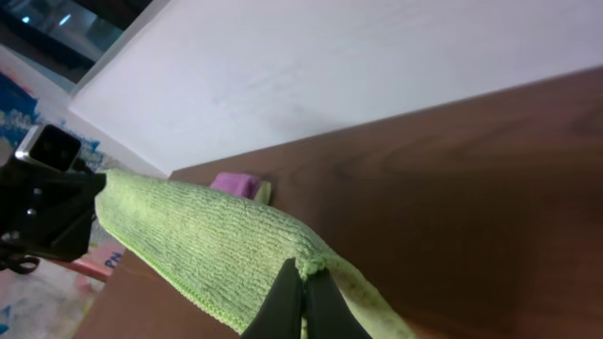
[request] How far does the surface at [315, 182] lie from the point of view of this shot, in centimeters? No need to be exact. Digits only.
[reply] 56
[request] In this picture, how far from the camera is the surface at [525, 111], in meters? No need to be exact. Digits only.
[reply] 0.39
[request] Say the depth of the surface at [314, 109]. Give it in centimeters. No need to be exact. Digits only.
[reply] 64
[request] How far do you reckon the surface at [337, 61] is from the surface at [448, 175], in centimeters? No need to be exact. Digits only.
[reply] 26
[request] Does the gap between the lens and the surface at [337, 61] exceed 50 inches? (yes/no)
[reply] no
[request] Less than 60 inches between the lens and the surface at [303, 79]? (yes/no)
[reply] yes
